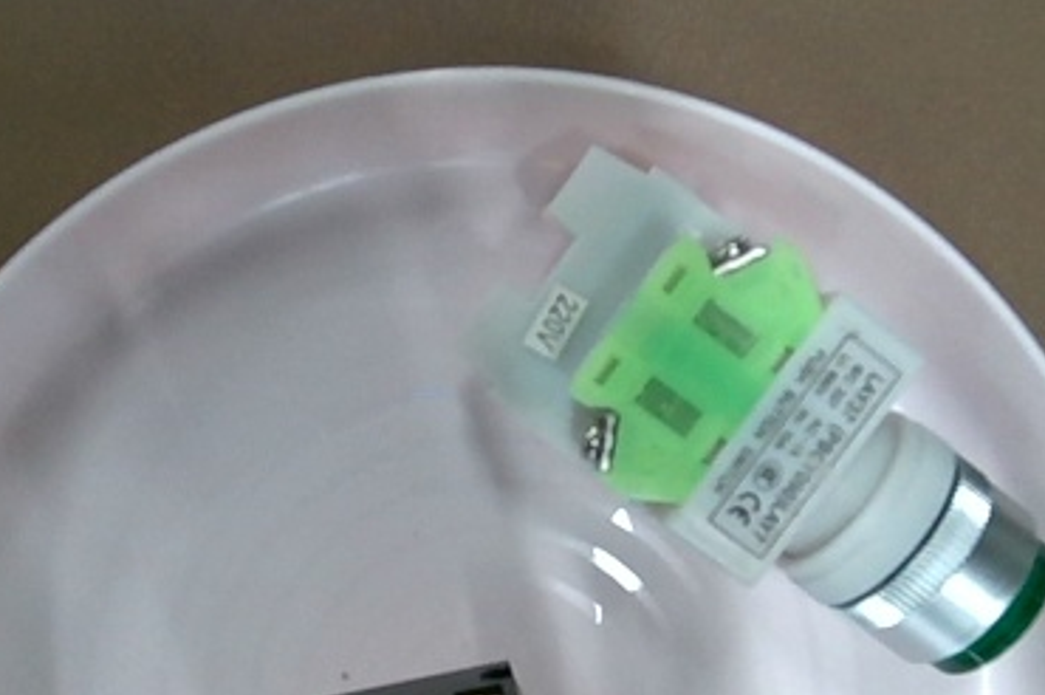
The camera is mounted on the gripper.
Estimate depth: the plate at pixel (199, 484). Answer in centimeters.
Around 16cm
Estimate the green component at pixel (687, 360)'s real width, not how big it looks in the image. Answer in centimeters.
Around 2cm
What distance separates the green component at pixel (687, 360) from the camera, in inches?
Around 5in
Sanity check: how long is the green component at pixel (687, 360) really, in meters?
Around 0.03m
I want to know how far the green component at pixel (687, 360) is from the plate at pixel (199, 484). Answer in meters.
Around 0.07m
